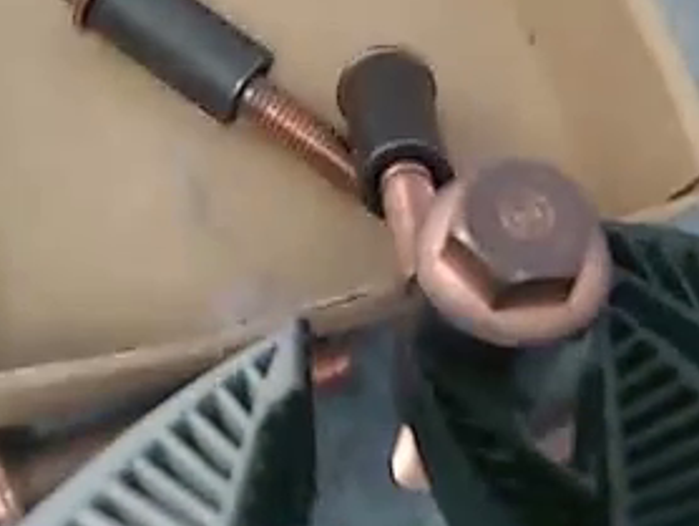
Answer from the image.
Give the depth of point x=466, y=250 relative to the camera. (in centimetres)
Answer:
10.6 cm
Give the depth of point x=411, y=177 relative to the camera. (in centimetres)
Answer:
19.1 cm
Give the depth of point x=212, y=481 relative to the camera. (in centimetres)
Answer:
10.0 cm
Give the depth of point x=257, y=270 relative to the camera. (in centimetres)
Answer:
21.4 cm
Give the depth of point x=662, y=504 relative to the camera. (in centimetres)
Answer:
9.5 cm
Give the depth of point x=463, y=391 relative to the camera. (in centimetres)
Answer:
11.0 cm
